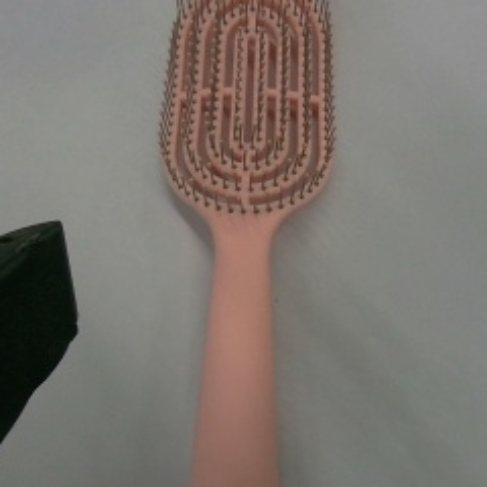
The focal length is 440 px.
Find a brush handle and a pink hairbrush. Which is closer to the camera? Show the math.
Brush handle: pixel (236, 416), depth ≈ 14.1 cm
Pink hairbrush: pixel (248, 116), depth ≈ 18.5 cm
Compare the depths: 14.1 < 18.5
Closer: brush handle
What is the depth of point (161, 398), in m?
0.167
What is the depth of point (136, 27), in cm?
21.1
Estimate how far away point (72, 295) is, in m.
0.089
